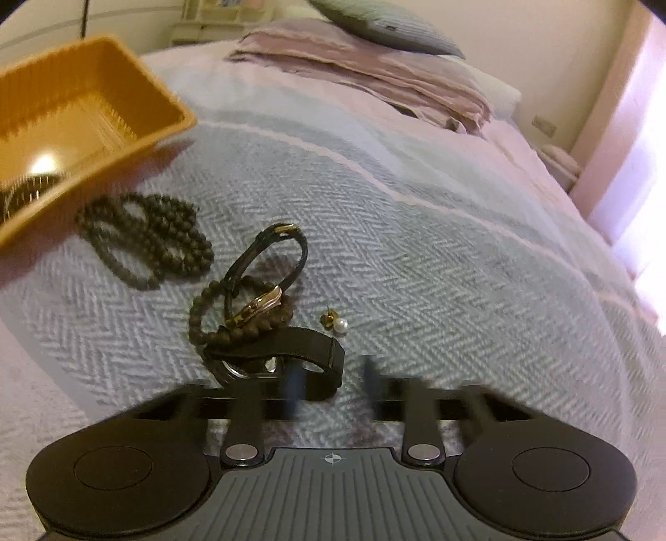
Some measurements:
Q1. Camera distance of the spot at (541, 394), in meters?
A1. 0.161 m.

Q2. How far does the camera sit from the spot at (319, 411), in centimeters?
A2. 15.4 cm.

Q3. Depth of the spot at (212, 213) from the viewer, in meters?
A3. 0.224 m.

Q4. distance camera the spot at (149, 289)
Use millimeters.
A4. 172 mm.

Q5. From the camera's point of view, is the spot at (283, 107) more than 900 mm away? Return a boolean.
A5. False

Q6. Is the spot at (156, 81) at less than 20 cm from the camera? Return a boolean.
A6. False

